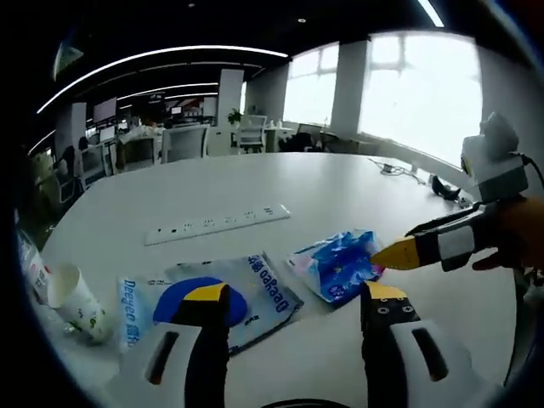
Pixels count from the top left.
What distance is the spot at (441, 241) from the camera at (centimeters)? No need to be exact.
12 centimeters
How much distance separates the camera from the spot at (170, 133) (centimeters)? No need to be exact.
111 centimeters
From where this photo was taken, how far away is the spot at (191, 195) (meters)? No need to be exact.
0.41 meters
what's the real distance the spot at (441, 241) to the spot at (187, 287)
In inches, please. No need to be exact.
11 inches
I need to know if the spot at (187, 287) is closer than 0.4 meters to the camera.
yes
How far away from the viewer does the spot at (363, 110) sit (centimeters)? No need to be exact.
223 centimeters
